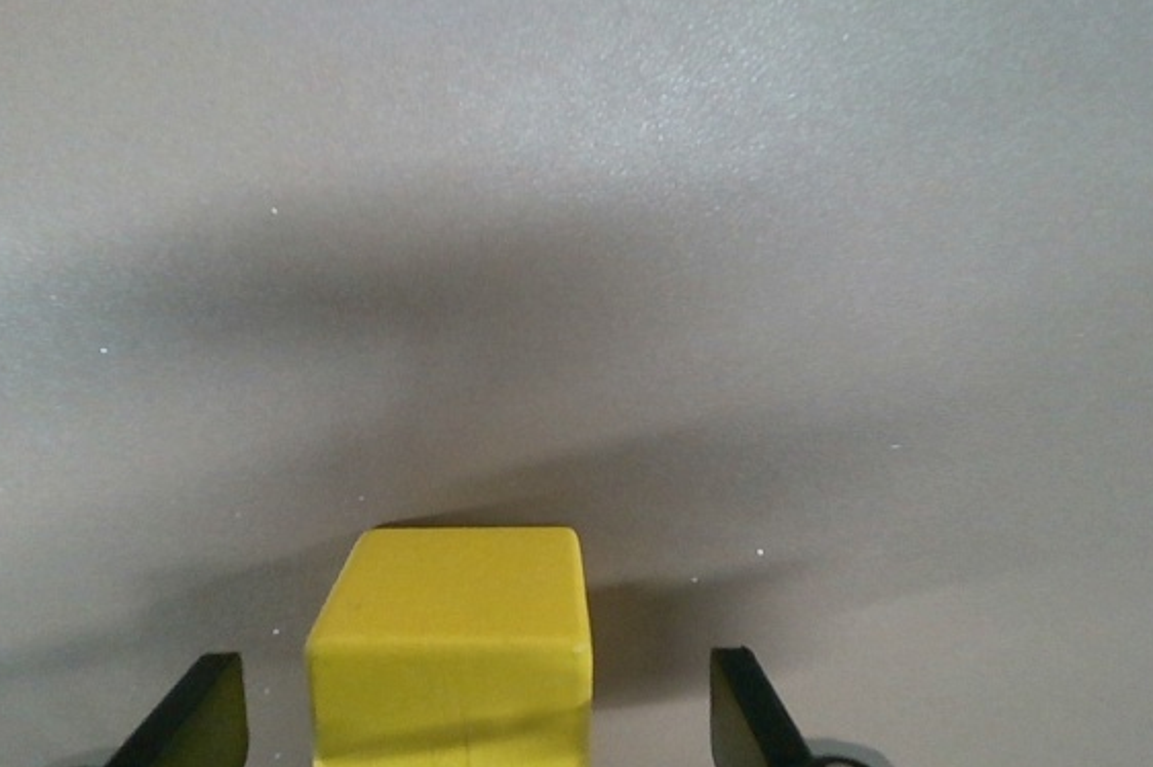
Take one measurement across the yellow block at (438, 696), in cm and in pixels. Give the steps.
Physical size ≈ 4.9 cm
Opposite edges: (312, 696), (589, 696)
Apparent size = 589 - 312 = 277 px
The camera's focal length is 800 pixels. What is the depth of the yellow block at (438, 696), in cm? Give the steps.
Distance from the camera = focal length × physical size / apparent size = 800 × 4.9 / 277 = 14.2 cm
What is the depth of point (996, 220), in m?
0.17
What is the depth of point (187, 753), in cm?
12.5
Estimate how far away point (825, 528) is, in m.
0.18
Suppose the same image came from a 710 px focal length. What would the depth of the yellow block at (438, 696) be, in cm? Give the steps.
Distance from the camera = focal length × physical size / apparent size = 710 × 4.9 / 277 = 12.6 cm
